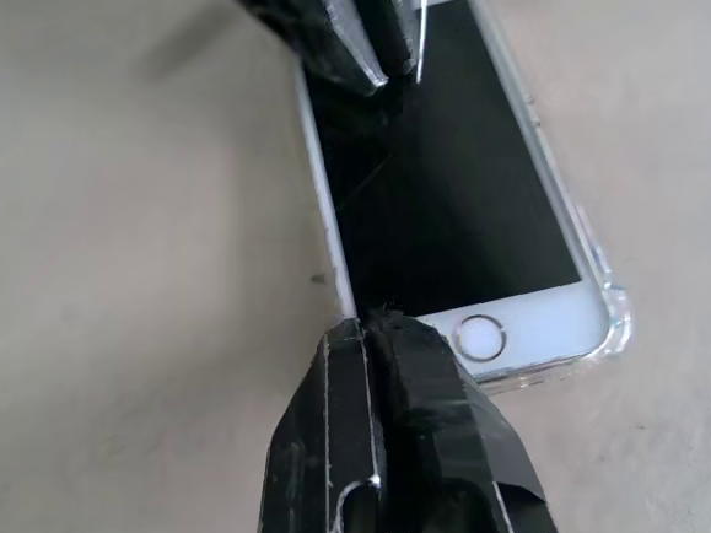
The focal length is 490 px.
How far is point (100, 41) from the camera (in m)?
0.147
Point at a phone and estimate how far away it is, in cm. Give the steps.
Location: (388, 156)
Edge pixels: (328, 245), (551, 164)
Size in pixels = √((551 − 328)² + (245 − 164)²) = 237 px
Actual size ≈ 5.6 cm
Distance = focal length × actual size ÷ size in pixels = 490 × 5.6 ÷ 237 = 11.6 cm
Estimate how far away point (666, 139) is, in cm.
11.3
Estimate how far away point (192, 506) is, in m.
0.107
